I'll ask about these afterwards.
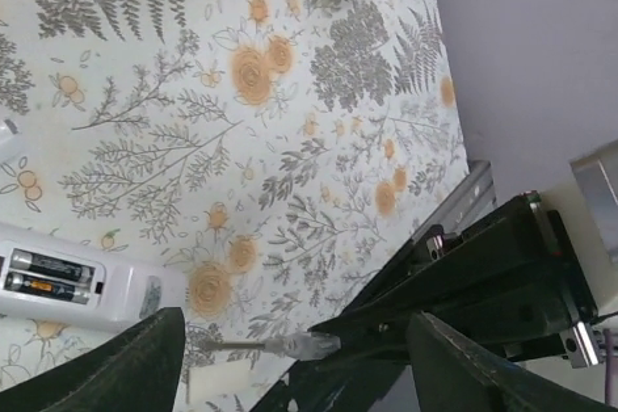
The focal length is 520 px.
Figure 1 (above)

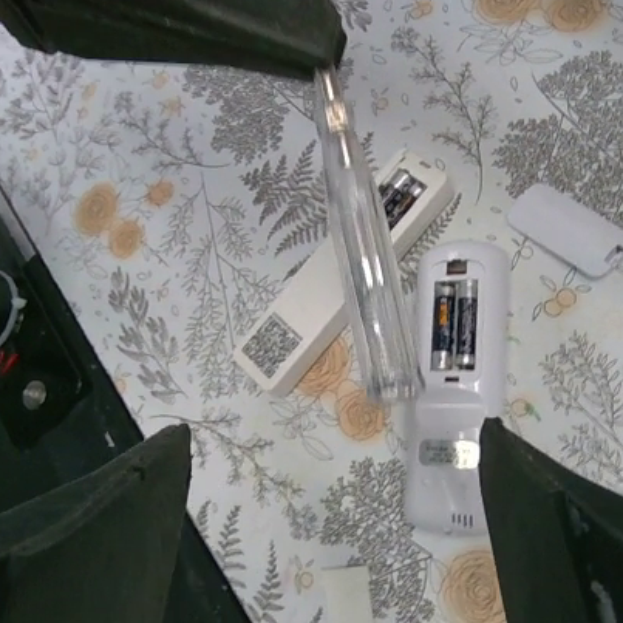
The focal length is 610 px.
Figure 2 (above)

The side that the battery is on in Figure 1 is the left.
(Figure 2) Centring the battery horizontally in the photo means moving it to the left.
